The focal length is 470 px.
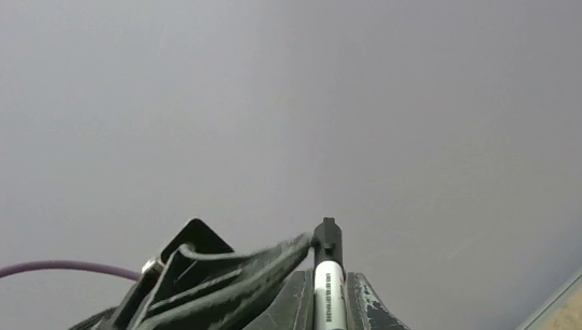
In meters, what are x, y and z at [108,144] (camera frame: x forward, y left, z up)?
(0.543, 0.201, 0.021)

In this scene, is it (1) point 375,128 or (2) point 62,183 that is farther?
(1) point 375,128

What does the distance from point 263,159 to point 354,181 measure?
0.117m

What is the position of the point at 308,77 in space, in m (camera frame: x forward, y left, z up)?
(0.569, -0.023, 0.103)

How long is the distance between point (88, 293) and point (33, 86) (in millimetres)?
236

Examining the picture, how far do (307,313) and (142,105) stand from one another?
48.3 cm

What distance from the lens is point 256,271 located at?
0.195 metres

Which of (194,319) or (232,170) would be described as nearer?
(194,319)

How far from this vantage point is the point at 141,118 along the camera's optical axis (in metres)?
0.546

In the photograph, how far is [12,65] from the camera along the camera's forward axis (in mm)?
526

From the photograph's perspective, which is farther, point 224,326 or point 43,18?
point 43,18

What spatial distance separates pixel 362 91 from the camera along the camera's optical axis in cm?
57.9

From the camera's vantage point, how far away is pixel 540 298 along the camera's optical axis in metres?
0.633

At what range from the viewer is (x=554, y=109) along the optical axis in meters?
0.616

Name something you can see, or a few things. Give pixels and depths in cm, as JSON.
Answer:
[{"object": "marker", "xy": [330, 311], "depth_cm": 12.0}]

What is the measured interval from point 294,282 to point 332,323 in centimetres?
1.7

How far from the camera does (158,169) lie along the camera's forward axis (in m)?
0.552

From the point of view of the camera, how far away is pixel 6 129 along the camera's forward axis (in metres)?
0.528
